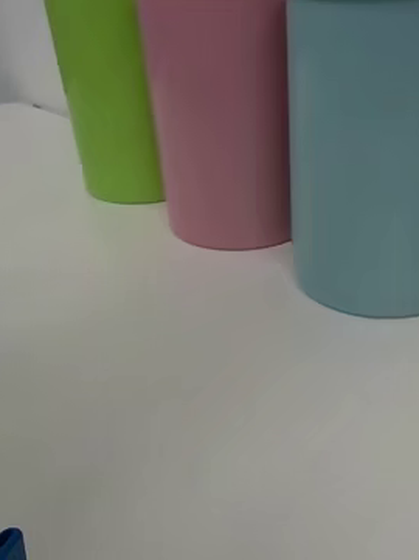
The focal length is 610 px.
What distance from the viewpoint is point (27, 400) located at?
0.409 m

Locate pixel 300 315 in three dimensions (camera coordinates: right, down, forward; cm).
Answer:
(7.1, 2.9, 47.7)

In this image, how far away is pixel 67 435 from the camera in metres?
0.376

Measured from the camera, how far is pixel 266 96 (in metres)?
0.516

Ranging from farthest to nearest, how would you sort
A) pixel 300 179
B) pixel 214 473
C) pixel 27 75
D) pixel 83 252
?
1. pixel 27 75
2. pixel 83 252
3. pixel 300 179
4. pixel 214 473

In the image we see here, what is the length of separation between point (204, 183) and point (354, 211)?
168 mm

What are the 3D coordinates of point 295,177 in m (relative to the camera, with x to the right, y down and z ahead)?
(0.066, -0.077, 0.478)

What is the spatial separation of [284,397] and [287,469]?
63 mm

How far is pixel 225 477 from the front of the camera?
33.5cm

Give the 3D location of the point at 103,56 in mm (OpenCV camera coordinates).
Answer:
(-102, -213, 632)

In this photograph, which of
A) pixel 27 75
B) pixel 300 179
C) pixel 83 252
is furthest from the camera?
pixel 27 75

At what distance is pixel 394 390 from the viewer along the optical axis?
39.0cm

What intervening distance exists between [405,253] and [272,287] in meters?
0.120

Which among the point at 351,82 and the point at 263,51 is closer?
the point at 351,82

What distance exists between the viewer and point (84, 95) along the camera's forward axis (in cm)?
66.5

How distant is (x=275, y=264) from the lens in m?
0.554

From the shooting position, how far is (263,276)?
535 millimetres

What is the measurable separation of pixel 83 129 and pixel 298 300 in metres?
0.333

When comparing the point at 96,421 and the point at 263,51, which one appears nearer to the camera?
the point at 96,421

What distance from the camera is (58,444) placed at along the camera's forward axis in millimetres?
370

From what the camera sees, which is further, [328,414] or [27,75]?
[27,75]

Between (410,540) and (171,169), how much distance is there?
0.401 meters

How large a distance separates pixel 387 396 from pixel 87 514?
7.88 inches
